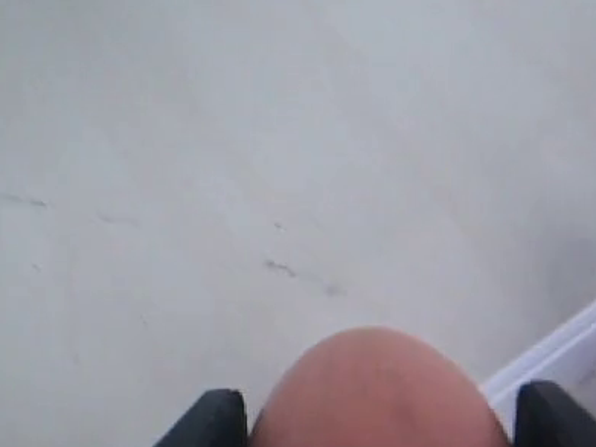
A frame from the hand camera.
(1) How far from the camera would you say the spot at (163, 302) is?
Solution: around 11.9 inches
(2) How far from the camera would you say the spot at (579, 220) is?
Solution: around 11.1 inches
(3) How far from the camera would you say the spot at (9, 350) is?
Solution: around 12.2 inches
